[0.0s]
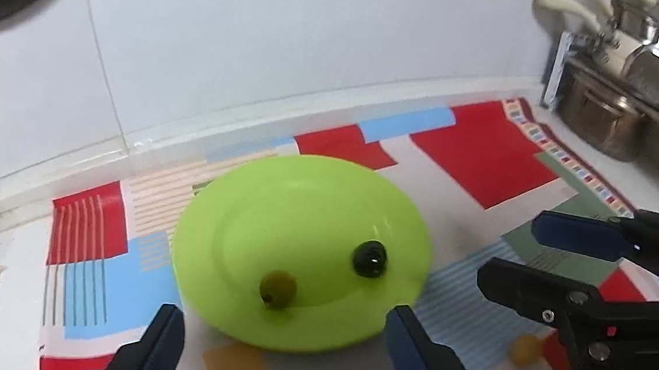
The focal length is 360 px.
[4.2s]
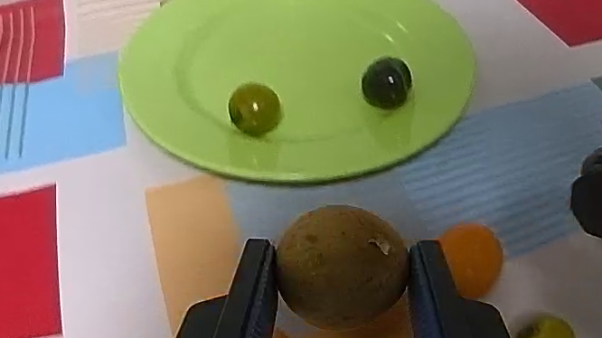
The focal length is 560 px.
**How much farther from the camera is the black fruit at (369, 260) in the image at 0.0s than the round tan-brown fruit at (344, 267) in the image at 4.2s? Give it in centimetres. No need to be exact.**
15

